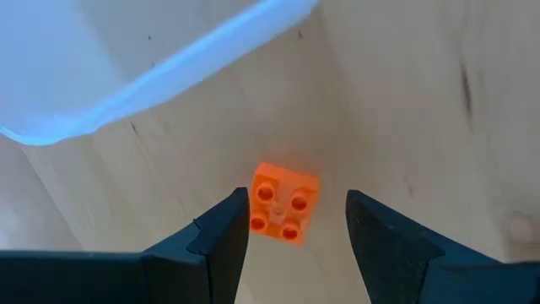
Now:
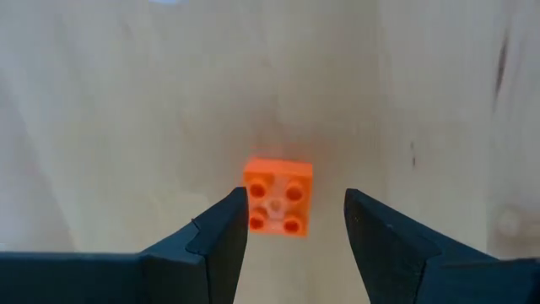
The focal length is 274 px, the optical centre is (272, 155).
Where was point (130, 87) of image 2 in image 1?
[141, 180]
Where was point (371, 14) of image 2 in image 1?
[331, 76]
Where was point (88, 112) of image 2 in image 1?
[110, 208]
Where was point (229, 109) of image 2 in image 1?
[228, 181]
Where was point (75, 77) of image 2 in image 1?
[95, 181]
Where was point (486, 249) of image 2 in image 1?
[498, 256]
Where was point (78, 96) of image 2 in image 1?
[100, 197]
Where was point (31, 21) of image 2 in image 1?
[53, 145]
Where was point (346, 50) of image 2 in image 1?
[317, 110]
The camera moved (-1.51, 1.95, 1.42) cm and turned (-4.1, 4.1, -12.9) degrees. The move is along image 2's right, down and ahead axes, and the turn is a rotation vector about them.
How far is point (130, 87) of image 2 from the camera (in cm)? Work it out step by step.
Same point in image 1: (141, 180)
Lens distortion: small
Without the rotation = (141, 180) rotated by (4.1, -4.1, 12.9) degrees = (116, 128)
Disparity in y = 128 - 87 = 41 px
Pixels from centre = 128 - 155 = -27 px
Depth = (focal length × move down - pixels from centre × move ahead) / disparity = (274 × 1.95 - (-27) × 1.42) / 41 = (534.3 - (-38.34)) / 41 = 572.64 / 41 = 14.0 cm
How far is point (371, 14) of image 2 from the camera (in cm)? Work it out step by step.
Same point in image 1: (331, 76)
Lens distortion: small
Without the rotation = (331, 76) rotated by (4.1, -4.1, 12.9) degrees = (330, 69)
Disparity in y = 69 - 14 = 55 px
Pixels from centre = 69 - 155 = -86 px
Depth = (focal length × move down - pixels from centre × move ahead) / disparity = (274 × 1.95 - (-86) × 1.42) / 55 = (534.3 - (-122.12)) / 55 = 656.42 / 55 = 11.9 cm
